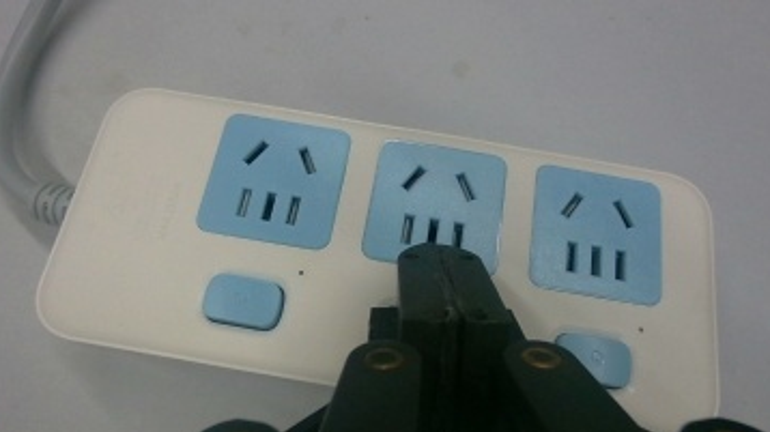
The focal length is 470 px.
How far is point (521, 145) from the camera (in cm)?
16.2
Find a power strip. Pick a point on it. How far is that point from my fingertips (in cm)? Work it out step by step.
Where the fingertips would meet: at (429, 284), depth ≈ 11.2 cm
Power strip: at (252, 207), depth ≈ 11.9 cm
Forward = object depth - fingertip depth = 11.9 - 11.2 = 0.7 cm
Right of the fingertips ≈ -4.5 cm
Down from the fingertips ≈ -1.9 cm
Straight-line distance = sqrt(forward^2 + right^2 + down^2) = sqrt(0.7^2 + (-4.5)^2 + (-1.9)^2) = 4.9 cm
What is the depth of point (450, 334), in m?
0.077
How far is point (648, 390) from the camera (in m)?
0.111
